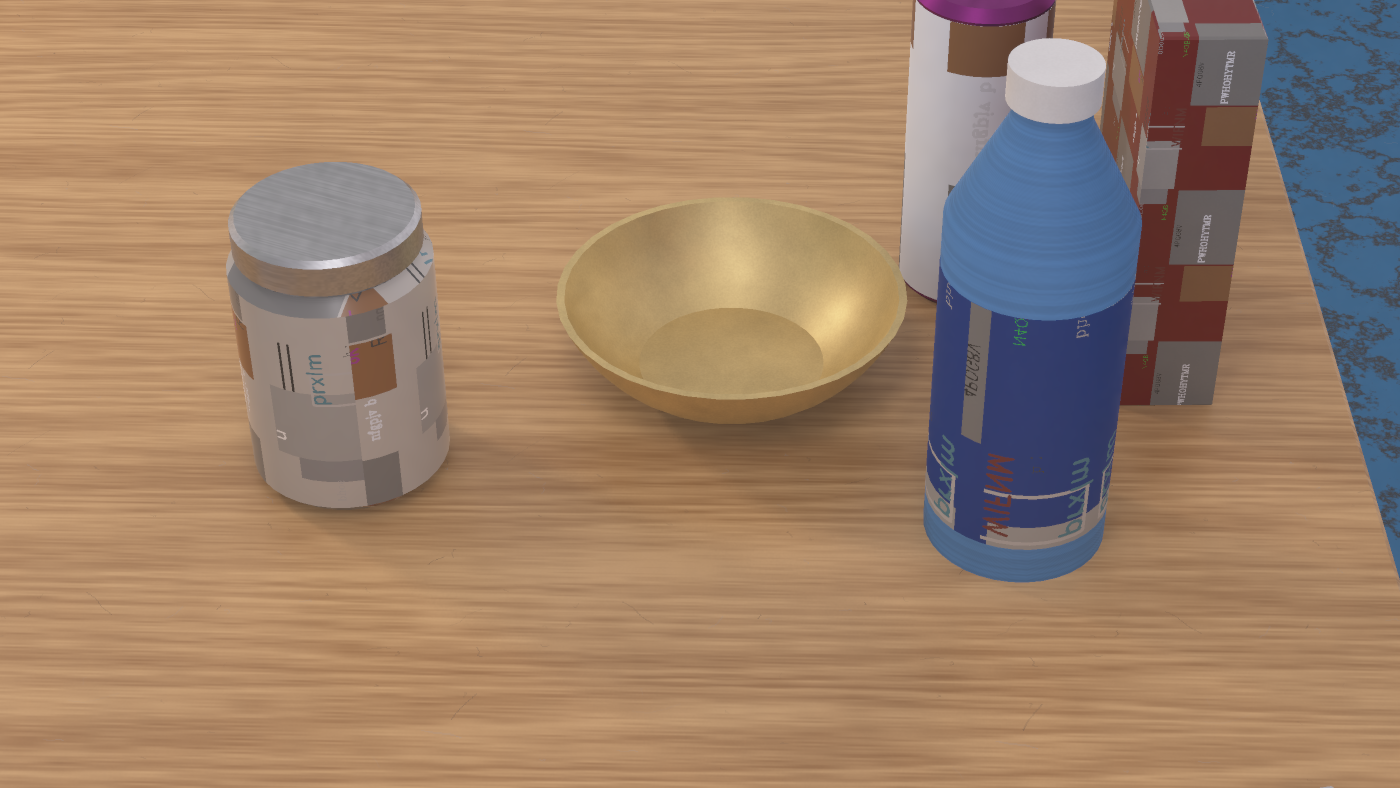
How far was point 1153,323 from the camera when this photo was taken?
89.4 centimetres

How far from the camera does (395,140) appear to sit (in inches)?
42.18

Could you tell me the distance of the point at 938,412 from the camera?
32.37 inches

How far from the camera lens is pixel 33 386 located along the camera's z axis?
0.931 meters

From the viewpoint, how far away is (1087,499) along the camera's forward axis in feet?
2.711

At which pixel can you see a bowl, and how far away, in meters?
[731, 307], 0.962 meters

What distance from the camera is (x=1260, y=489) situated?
87.8 cm

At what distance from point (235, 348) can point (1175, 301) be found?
0.360 m

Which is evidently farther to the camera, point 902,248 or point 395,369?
point 902,248

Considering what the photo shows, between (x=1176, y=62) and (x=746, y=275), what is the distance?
21.0 centimetres

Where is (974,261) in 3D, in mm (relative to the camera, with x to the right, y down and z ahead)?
(87, -42, 770)

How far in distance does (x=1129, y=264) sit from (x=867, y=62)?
370 mm

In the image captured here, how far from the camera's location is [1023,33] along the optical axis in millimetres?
891

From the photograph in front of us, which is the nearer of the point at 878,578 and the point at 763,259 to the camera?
the point at 878,578

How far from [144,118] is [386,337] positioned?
1.031 ft

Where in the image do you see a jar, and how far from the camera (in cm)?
(338, 334), 81.8 cm

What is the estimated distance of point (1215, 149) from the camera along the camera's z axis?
0.848 meters

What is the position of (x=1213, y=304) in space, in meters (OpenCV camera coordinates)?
(0.187, -0.033, 0.888)

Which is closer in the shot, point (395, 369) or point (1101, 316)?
point (1101, 316)
